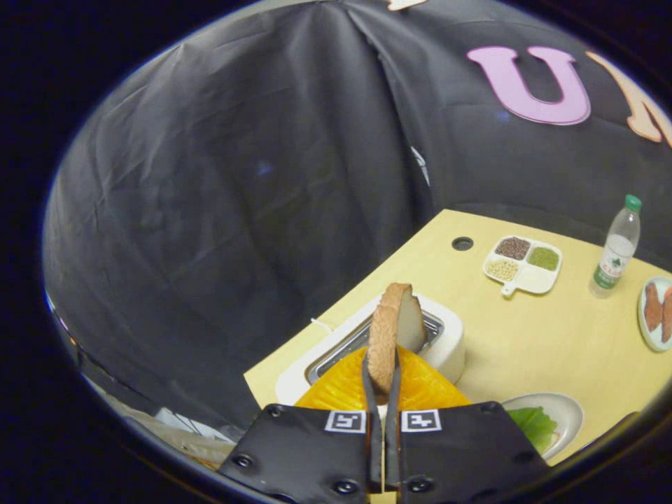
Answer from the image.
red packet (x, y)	no red packet visible
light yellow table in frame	yes
